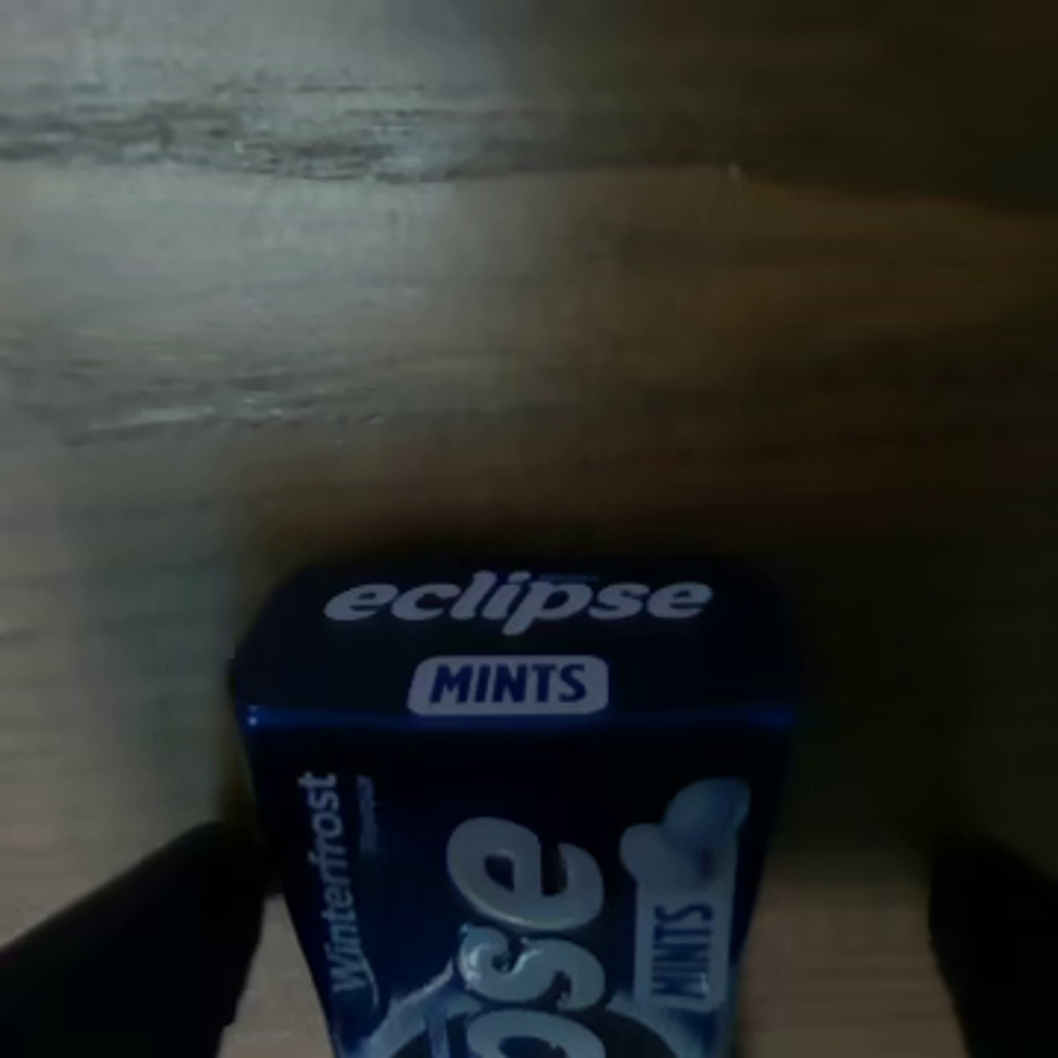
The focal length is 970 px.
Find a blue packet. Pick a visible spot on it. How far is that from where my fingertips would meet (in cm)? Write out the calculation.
Where the fingertips would meet: at (608, 833), depth ≈ 9.9 cm
Blue packet: at (515, 718), depth ≈ 6.3 cm
Forward = object depth − fingertip depth = 6.3 − 9.9 = -3.6 cm
Right of the fingertips ≈ -0.6 cm
Down from the fingertips ≈ -1.9 cm
Straight-line distance = √(forward² + right² + down²) = √((-3.6)² + (-0.6)² + (-1.9)²) = 4.1 cm
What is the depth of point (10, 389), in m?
0.075
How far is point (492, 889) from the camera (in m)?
0.068
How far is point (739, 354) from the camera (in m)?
0.075
